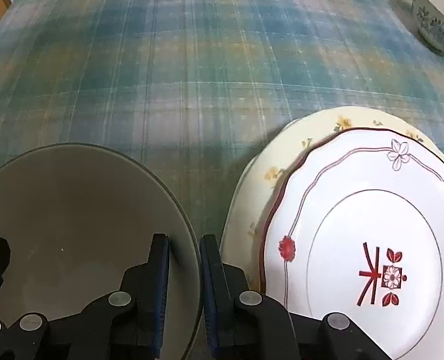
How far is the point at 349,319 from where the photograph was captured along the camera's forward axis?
72 millimetres

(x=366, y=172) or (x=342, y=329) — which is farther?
(x=366, y=172)

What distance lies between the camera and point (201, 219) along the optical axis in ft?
0.599

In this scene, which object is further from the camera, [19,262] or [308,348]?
[19,262]

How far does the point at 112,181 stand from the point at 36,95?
6.17 inches

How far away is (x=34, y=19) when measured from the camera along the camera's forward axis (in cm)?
25.0

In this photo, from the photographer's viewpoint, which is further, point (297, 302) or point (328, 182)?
point (328, 182)

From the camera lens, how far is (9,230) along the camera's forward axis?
12.1 cm

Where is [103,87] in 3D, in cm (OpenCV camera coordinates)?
(-9.8, -7.8, 21.5)

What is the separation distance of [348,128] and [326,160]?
0.035 m

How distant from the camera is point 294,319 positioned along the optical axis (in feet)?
0.255

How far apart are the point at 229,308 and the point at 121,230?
0.086m

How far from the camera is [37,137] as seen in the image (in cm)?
19.2

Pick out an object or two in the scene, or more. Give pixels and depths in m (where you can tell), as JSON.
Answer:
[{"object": "small patterned bowl", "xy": [438, 16]}, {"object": "yellow floral plate", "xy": [282, 155], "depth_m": 0.158}]

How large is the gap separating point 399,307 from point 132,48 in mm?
297

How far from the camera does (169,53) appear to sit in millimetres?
236

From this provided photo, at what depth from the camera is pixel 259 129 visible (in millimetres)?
212

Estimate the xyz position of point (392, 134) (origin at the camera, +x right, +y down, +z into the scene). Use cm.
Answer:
(11.5, -2.9, 16.5)
